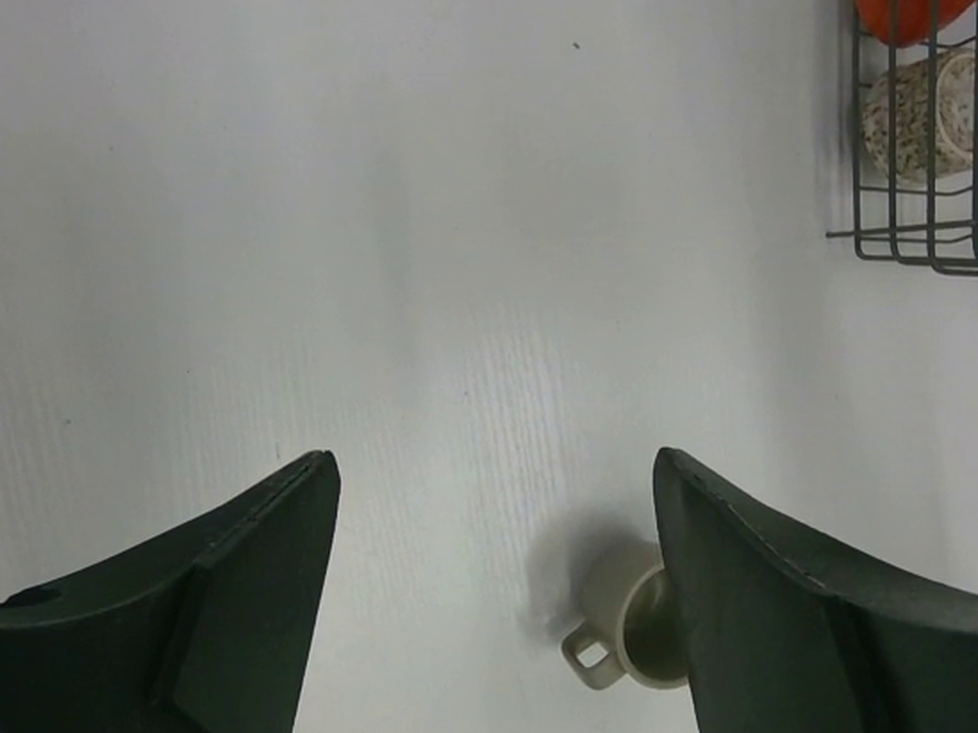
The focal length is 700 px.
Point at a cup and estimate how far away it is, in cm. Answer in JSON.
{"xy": [625, 596], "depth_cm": 33.1}
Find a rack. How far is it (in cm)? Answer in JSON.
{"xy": [977, 225], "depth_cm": 32.7}
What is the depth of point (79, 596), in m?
0.074
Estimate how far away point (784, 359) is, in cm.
42.1
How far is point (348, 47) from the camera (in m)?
0.324
